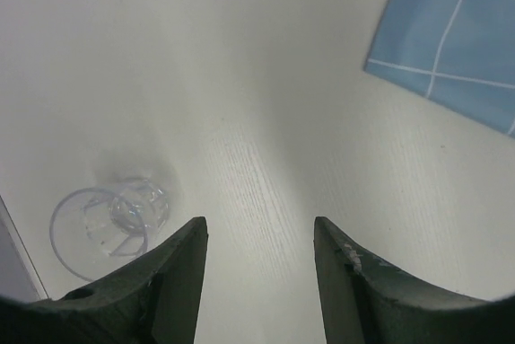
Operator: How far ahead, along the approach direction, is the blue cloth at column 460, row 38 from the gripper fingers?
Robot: 22.5 centimeters
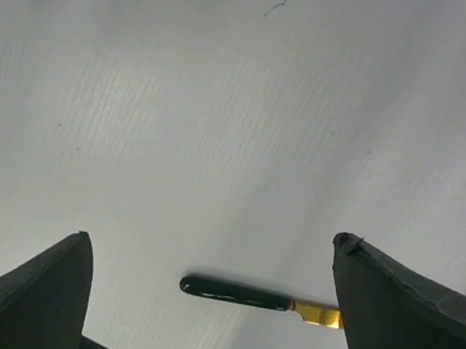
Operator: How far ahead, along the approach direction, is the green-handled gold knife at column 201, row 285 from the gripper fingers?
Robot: 9.7 centimeters
